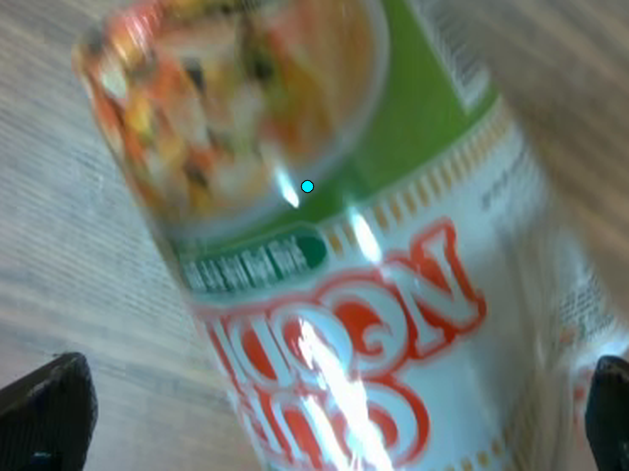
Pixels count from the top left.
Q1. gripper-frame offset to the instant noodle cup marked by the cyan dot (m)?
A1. 0.005 meters to the left, then 0.032 meters up, then 0.012 meters forward

